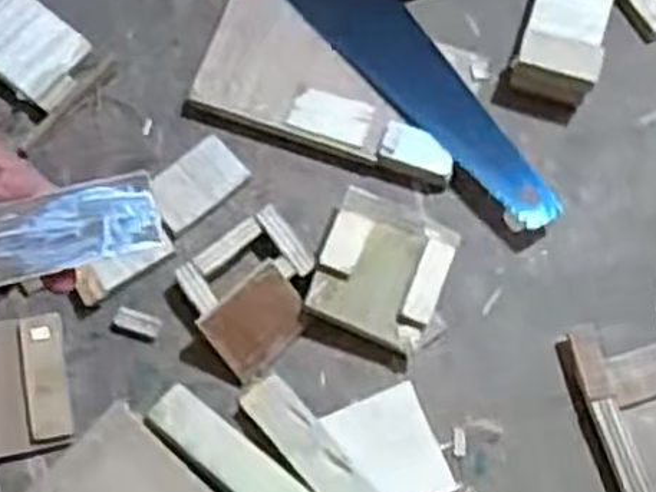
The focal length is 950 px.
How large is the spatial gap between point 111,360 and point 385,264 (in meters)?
0.218

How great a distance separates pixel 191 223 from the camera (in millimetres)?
744

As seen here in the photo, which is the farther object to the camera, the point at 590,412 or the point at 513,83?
the point at 513,83

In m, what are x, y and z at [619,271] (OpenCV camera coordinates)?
(0.228, 0.020, 0.753)

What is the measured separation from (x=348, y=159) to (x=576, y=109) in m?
0.199

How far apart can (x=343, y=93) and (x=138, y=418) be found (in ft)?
1.005

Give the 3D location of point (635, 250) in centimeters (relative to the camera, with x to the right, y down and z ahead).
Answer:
(24.2, 0.3, 75.8)

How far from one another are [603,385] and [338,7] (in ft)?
1.237

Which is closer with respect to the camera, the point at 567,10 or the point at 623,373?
the point at 623,373

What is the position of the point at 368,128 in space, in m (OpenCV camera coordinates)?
(0.032, -0.094, 0.758)

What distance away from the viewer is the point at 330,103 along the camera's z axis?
76.8 centimetres

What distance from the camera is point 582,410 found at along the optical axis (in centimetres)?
69.5

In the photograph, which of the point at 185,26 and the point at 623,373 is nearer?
the point at 623,373

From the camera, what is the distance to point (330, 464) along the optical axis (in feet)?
2.195

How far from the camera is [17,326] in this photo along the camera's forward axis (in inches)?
27.69

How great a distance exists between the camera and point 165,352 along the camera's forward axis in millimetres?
715

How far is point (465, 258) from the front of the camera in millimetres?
749

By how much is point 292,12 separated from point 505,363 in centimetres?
34.0

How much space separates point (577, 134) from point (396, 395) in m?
0.272

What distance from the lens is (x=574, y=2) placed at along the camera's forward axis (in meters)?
0.791

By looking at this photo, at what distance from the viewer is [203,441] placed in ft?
2.194
